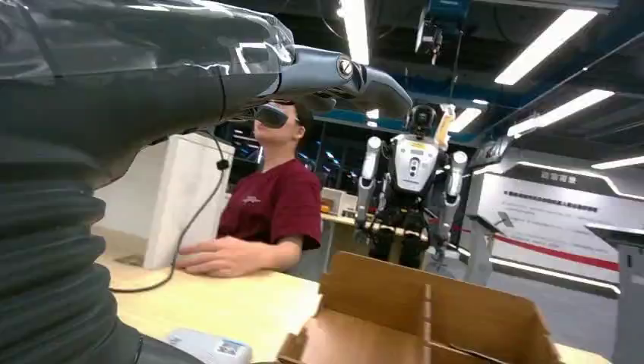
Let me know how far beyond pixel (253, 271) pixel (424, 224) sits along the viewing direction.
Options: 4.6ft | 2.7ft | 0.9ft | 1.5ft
4.6ft
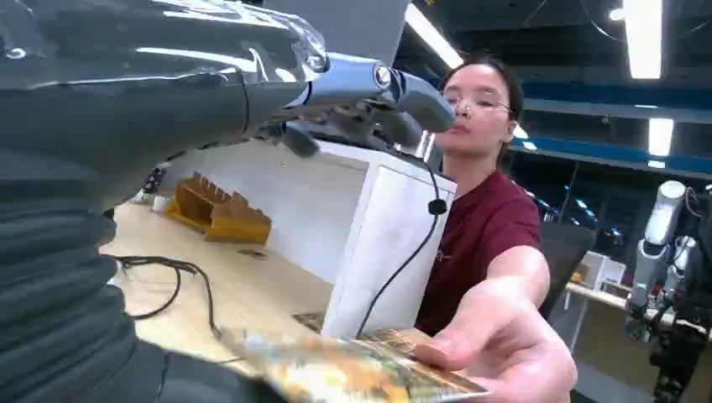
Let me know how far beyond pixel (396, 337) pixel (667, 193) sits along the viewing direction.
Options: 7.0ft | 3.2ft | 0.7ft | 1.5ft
3.2ft
